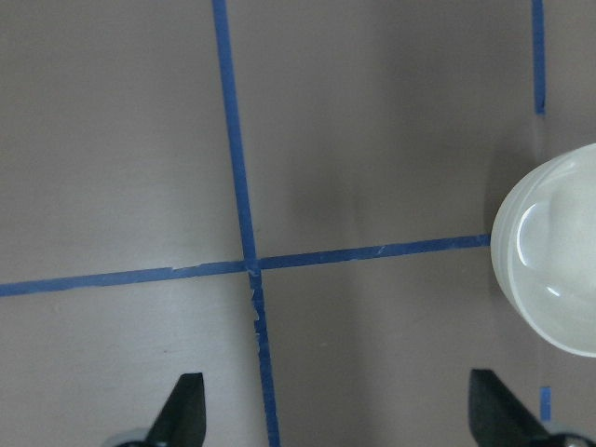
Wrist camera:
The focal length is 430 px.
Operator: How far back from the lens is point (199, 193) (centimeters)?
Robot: About 33.7 cm
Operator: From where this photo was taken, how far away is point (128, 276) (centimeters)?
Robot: About 34.1 cm
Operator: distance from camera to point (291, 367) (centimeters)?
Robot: About 36.0 cm
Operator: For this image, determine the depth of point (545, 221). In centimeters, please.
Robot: About 35.7 cm
